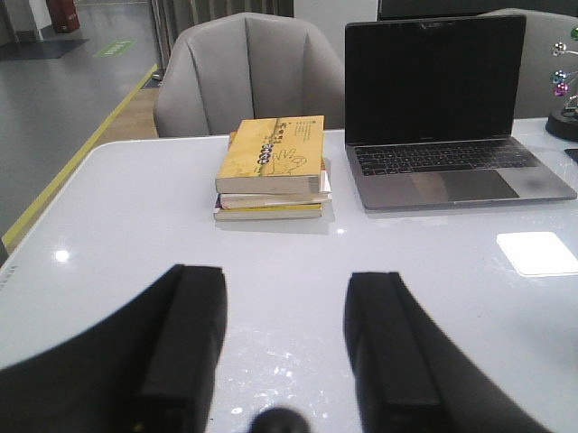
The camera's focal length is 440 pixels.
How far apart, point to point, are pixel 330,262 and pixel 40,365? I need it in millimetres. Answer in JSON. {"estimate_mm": 483}
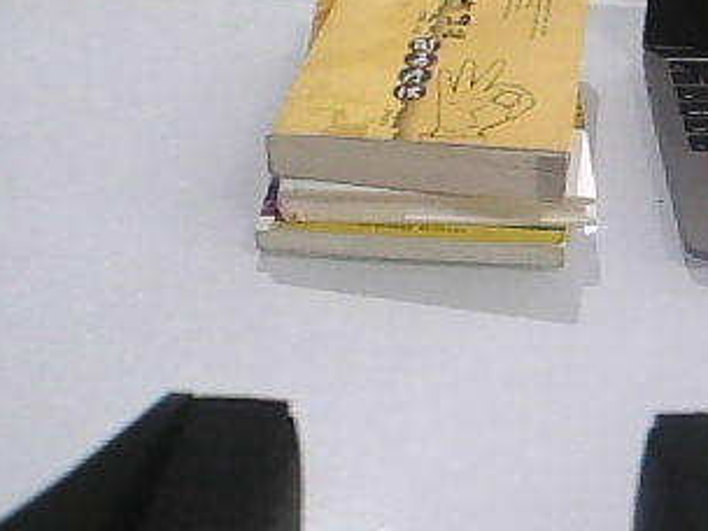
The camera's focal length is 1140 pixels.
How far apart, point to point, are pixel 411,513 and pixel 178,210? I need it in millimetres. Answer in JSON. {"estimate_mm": 230}
